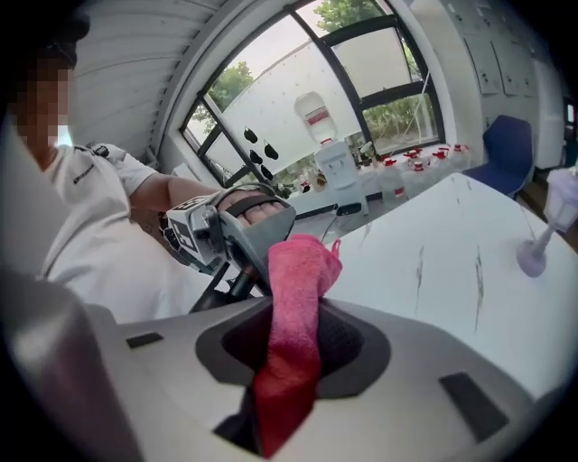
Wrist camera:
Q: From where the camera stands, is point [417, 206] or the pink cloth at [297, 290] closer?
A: Comparing point [417, 206] and the pink cloth at [297, 290], the smaller distance from the camera belongs to the pink cloth at [297, 290].
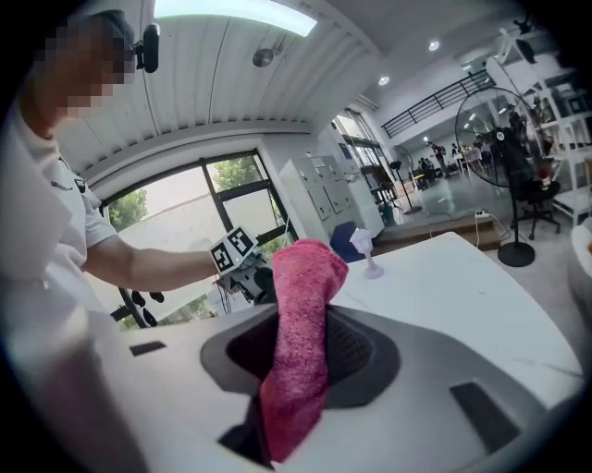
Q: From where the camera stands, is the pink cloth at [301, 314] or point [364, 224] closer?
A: Comparing the pink cloth at [301, 314] and point [364, 224], the smaller distance from the camera belongs to the pink cloth at [301, 314].
